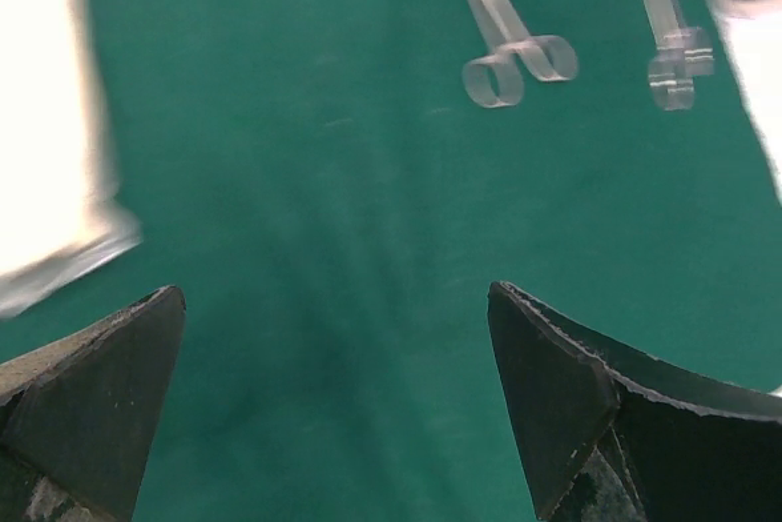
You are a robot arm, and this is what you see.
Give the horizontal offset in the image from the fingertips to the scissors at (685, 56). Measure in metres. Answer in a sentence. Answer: The TCP must translate sideways to align with the scissors at (685, 56), by 0.220 m right.
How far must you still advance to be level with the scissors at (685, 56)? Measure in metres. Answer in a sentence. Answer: The gripper's remaining advance to be level with the scissors at (685, 56) is 0.216 m.
